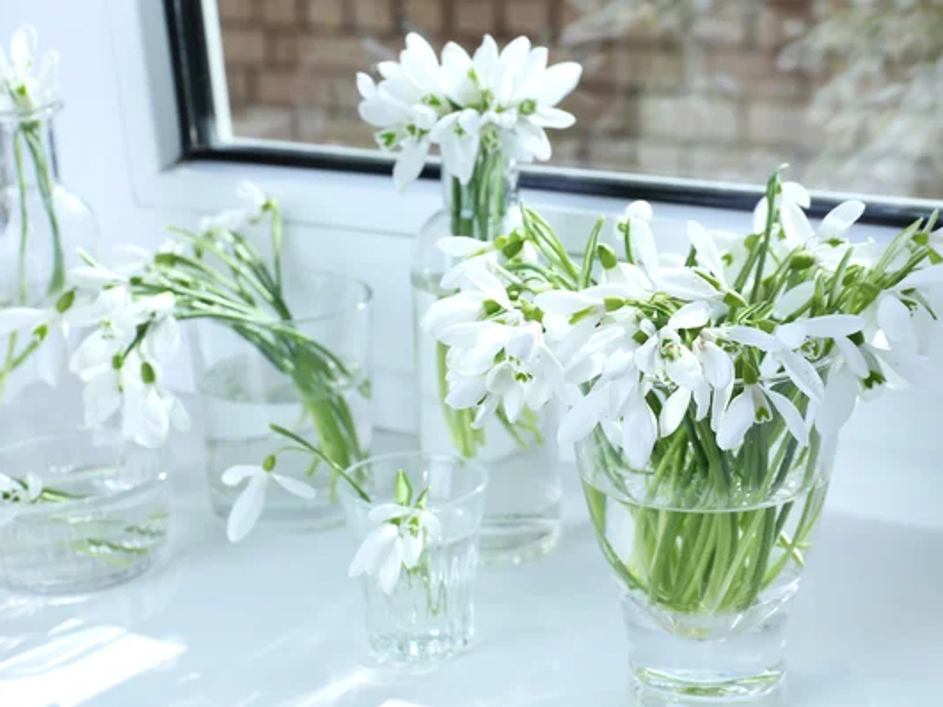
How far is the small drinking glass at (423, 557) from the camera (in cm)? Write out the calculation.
Endpoints: (414, 452), (414, 663)
Physical size ~ 8.1 cm
Size in pixels = 663 - 452 = 211 px
Focal length ~ 2230 px
Distance = focal length * physical size / size in pixels = 2230 * 8.1 / 211 = 85.6 cm
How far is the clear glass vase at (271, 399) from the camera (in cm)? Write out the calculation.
Endpoints: (288, 273), (288, 525)
Physical size ~ 11.1 cm
Size in pixels = 525 - 273 = 252 px
Distance = focal length * physical size / size in pixels = 2230 * 11.1 / 252 = 98.2 cm
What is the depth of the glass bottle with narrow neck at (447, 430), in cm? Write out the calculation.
Endpoints: (444, 170), (505, 561)
Physical size ~ 16.5 cm
Size in pixels = sqrt((505 - 444)**2 + (561 - 170)**2) = 396 px
Distance = focal length * physical size / size in pixels = 2230 * 16.5 / 396 = 92.9 cm
